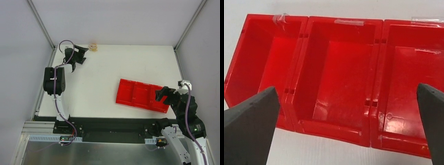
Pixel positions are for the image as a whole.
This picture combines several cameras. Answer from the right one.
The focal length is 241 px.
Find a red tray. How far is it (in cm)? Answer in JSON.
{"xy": [374, 55], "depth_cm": 33.4}
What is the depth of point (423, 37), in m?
0.357
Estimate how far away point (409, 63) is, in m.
0.390
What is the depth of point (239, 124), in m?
0.096
